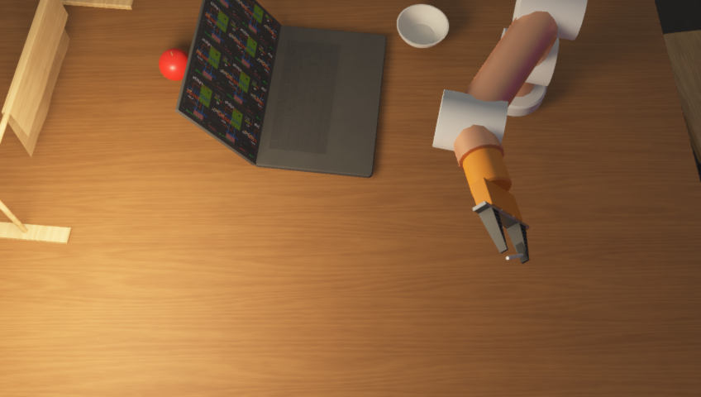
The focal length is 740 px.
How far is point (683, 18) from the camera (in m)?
2.736
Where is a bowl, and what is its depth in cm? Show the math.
Position in the image: (422, 26)
Opposite edges: (397, 26), (448, 26)
Span in the image = 448 − 397 = 51 px
Real span ≈ 10.8 cm
Depth = focal length × real span ÷ span in the image = 740 × 10.8 ÷ 51 = 156.7 cm
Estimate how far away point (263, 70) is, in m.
1.495
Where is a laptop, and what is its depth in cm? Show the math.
Position in the image: (283, 90)
Opposite edges: (186, 66), (379, 114)
Span in the image = √((379 − 186)² + (114 − 66)²) = 199 px
Real span ≈ 38.9 cm
Depth = focal length × real span ÷ span in the image = 740 × 38.9 ÷ 199 = 144.7 cm
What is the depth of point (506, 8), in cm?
161.8
